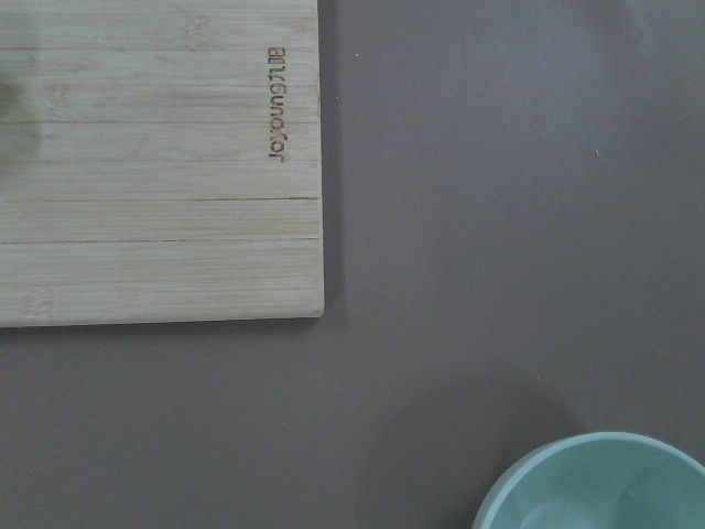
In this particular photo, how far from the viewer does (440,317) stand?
0.291 meters

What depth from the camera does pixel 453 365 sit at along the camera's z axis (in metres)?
0.287

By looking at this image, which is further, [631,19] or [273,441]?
[631,19]

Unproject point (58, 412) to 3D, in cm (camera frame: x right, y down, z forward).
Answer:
(-15.3, 7.5, 26.5)

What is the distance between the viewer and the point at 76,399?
26.7 cm

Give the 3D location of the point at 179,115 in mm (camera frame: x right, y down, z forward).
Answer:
(-97, -85, 285)

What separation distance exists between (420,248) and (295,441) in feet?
0.417

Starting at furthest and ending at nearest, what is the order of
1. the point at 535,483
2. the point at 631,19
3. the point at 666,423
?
the point at 631,19
the point at 666,423
the point at 535,483

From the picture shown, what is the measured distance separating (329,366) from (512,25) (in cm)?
24.5

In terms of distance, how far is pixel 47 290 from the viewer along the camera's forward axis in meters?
0.263

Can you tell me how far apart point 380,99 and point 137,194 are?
15.2cm

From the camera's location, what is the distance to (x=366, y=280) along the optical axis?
291 millimetres

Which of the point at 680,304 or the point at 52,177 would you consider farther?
the point at 680,304

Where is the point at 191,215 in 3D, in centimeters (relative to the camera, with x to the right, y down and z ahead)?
(-8.7, -2.8, 27.5)

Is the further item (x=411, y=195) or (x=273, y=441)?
(x=411, y=195)

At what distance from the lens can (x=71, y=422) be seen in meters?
0.265

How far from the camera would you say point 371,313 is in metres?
0.288

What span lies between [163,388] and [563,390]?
22.0cm

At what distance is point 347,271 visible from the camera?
0.956 feet

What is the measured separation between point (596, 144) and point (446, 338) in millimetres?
156

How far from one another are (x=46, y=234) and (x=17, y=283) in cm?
2.9

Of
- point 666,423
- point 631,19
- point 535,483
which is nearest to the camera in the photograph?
point 535,483

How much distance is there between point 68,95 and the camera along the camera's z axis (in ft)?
0.927
